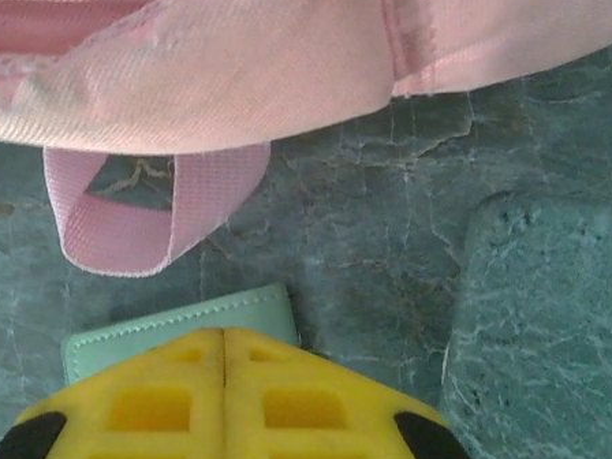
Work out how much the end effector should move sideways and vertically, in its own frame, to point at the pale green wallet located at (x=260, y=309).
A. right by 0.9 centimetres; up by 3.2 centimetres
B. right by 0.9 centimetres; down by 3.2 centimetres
B
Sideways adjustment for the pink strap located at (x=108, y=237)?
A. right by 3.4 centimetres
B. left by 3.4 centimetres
B
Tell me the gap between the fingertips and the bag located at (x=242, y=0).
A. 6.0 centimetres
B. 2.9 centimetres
A
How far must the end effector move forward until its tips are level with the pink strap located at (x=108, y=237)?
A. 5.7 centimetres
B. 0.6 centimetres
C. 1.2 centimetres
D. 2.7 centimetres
A
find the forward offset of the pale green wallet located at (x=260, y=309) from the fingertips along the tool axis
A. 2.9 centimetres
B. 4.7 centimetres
B
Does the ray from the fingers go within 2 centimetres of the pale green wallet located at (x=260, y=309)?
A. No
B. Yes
A
